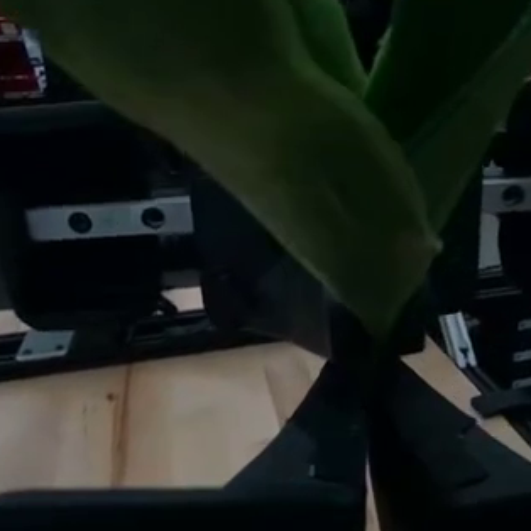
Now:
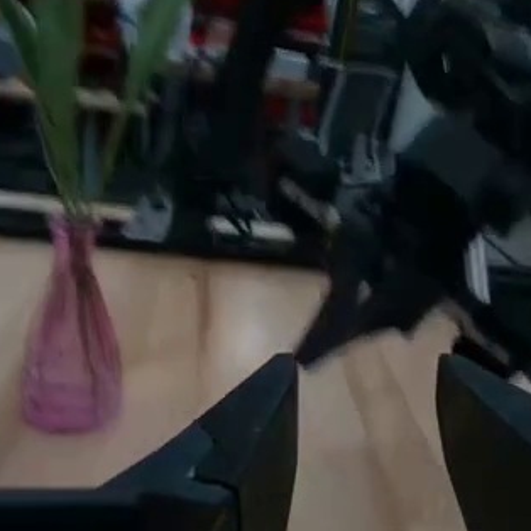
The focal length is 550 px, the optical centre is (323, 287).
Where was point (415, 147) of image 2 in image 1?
moved
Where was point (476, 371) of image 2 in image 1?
on the gripper
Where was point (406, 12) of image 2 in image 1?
moved
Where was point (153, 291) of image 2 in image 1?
[55, 437]
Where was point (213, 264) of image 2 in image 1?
[135, 367]
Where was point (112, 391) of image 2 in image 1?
out of view
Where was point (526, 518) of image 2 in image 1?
on the gripper
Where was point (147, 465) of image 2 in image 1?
on the gripper
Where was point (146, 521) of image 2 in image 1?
on the gripper
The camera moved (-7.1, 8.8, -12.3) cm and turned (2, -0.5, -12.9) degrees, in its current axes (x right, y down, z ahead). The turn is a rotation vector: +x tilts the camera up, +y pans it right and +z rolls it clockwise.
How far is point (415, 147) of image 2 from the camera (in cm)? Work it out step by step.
Same point in image 1: it moved, so can't triangulate
Depth by eye ≈ 26.9 cm
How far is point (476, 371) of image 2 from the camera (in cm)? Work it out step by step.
Same point in image 1: it moves with the camera, so can't triangulate
Depth by eye ≈ 9.8 cm
